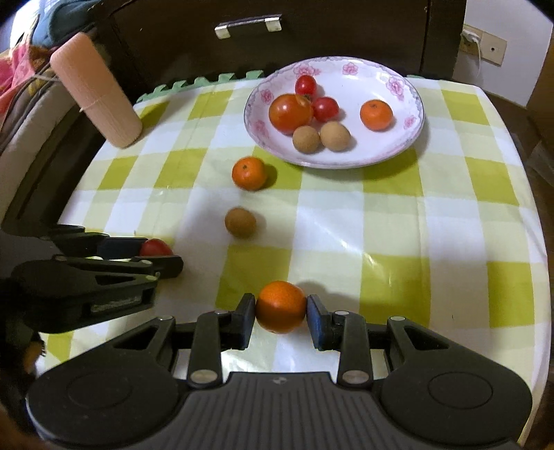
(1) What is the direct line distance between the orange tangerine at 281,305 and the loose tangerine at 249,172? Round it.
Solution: Estimated: 13 centimeters.
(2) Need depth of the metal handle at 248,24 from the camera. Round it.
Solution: The depth is 24 centimeters.
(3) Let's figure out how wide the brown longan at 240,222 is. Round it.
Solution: 3 centimeters wide.
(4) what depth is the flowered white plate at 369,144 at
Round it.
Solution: Depth: 23 centimeters.
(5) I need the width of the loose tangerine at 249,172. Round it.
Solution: 3 centimeters
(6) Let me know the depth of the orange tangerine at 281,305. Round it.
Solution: 13 centimeters from the camera.
